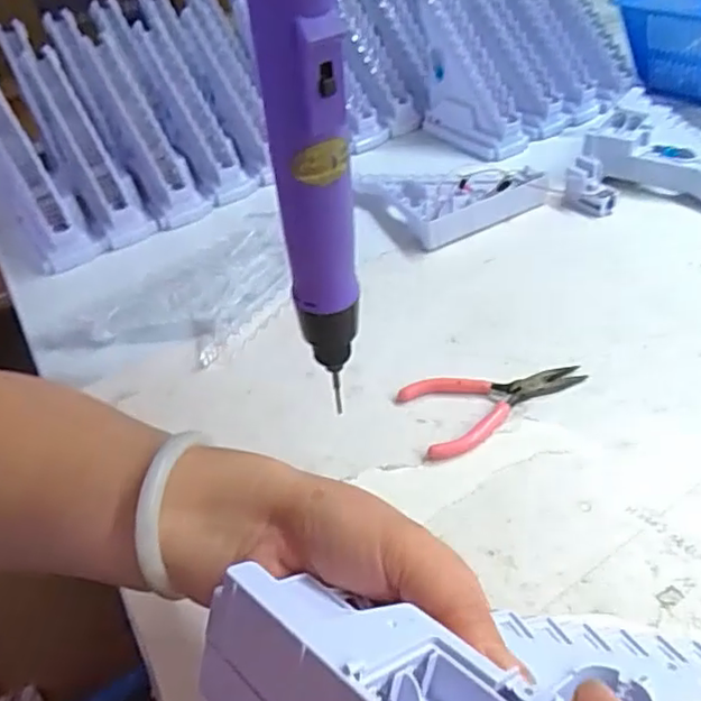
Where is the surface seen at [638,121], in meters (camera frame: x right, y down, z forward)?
(0.275, -0.218, 0.614)

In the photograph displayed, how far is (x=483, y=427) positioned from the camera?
0.414m

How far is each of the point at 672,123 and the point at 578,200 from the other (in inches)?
5.58

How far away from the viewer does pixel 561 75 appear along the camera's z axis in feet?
2.349

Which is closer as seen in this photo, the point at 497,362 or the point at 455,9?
the point at 497,362

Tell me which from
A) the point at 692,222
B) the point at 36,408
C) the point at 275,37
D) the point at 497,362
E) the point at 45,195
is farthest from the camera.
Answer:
the point at 45,195

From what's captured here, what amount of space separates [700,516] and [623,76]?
1.867ft

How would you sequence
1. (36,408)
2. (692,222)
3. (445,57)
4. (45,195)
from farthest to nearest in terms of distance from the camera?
1. (445,57)
2. (45,195)
3. (692,222)
4. (36,408)

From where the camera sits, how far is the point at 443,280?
0.557m

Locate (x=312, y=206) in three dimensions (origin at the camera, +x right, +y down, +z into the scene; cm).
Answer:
(-1.6, -6.2, 28.9)

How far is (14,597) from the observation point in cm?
58.9

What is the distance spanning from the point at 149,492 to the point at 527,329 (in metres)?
0.299

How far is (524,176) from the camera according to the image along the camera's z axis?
603 mm

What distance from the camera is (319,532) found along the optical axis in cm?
26.5

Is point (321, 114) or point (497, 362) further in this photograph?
point (497, 362)

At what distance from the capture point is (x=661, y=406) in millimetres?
416

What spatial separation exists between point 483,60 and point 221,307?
38.7 centimetres

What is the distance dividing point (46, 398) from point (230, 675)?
0.182 meters

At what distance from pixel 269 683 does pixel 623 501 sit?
0.760 ft

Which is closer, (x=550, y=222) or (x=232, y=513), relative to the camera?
(x=232, y=513)

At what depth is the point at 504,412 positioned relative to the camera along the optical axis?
0.428 metres

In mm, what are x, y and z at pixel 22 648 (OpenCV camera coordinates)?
(-260, 238, 587)

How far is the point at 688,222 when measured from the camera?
561 millimetres
